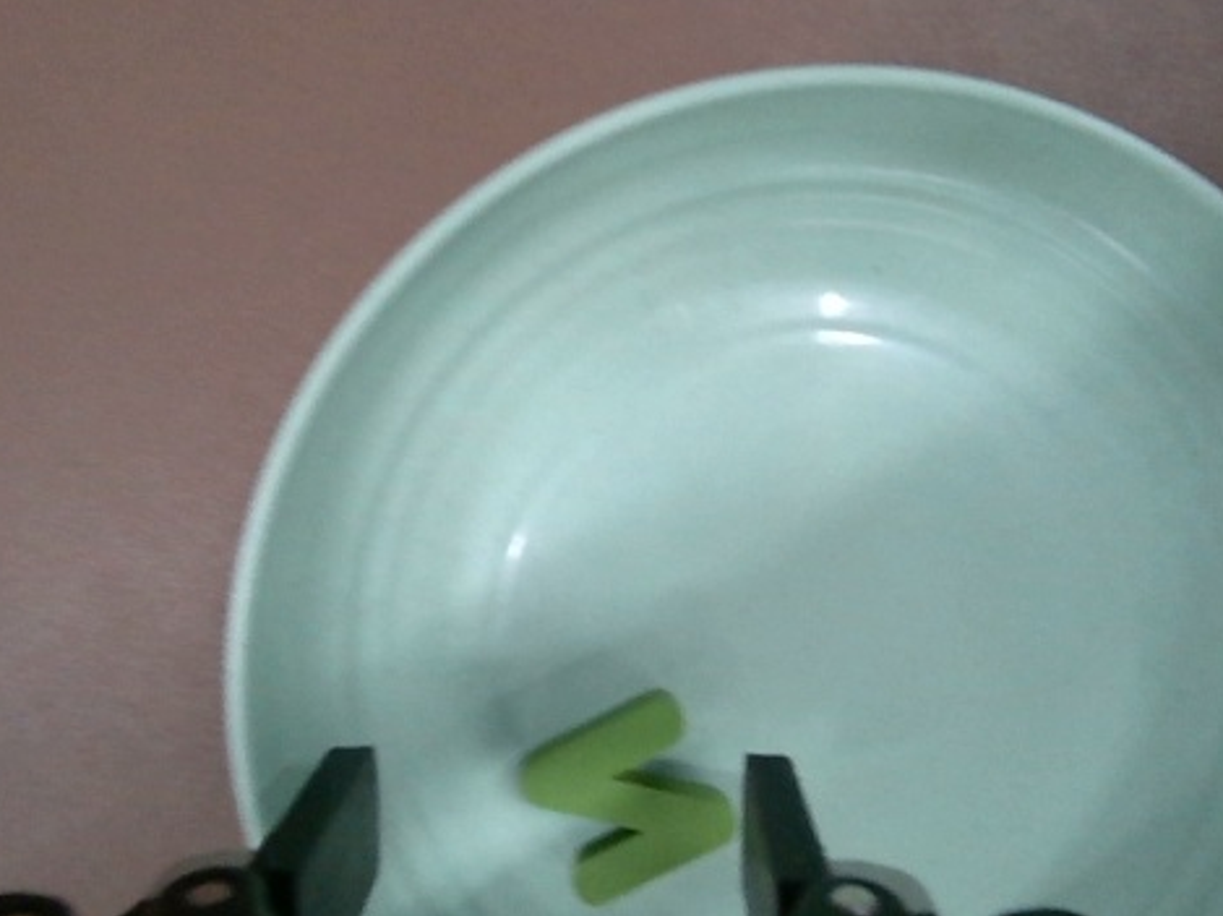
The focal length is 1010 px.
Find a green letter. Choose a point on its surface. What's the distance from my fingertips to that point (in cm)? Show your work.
Where the fingertips would meet: at (557, 829), depth ~ 16.4 cm
Green letter: at (627, 797), depth ~ 17.9 cm
Ahead = object depth - fingertip depth = 17.9 - 16.4 = 1.5 cm
Right of the fingertips ~ 1.1 cm
Down from the fingertips ~ 0.0 cm
Total distance = sqrt(ahead**2 + right**2 + down**2) = sqrt(1.5**2 + 1.1**2 + 0.0**2) = 1.9 cm
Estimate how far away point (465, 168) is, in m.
0.18
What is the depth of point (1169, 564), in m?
0.18
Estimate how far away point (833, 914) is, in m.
0.11
